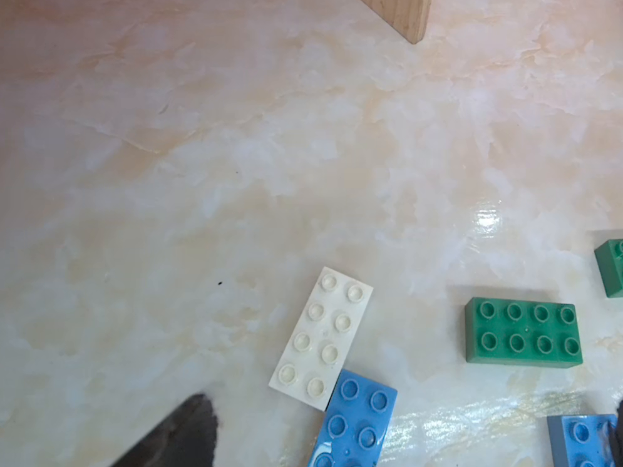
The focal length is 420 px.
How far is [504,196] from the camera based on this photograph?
278 millimetres

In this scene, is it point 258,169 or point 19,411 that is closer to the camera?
point 19,411

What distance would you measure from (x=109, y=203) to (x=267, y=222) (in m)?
0.098

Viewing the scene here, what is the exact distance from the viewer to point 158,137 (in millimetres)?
322

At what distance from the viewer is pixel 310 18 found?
1.169 ft

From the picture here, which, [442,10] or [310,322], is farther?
[442,10]

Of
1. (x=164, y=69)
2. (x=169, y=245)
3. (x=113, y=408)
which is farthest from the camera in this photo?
(x=164, y=69)

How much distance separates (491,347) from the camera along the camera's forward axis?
22.8 centimetres

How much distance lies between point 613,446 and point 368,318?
0.173 metres

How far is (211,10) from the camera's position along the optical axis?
0.367 metres

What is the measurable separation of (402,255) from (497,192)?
0.084 m

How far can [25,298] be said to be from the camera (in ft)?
0.946

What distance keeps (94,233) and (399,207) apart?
188 mm

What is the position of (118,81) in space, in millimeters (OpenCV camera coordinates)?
(-136, -108, 344)

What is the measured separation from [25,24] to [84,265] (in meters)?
0.205

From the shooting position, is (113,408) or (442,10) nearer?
(113,408)

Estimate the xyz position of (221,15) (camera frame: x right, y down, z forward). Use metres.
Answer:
(-0.072, -0.173, 0.364)

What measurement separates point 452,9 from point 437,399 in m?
0.307

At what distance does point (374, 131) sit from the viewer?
309 millimetres

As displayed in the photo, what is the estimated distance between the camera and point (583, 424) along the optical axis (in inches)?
8.12

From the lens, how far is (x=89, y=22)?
0.370 m

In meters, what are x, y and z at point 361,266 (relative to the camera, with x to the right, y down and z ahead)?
(0.034, 0.019, 0.273)

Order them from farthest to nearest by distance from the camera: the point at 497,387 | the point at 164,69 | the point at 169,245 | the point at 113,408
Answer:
1. the point at 164,69
2. the point at 169,245
3. the point at 113,408
4. the point at 497,387
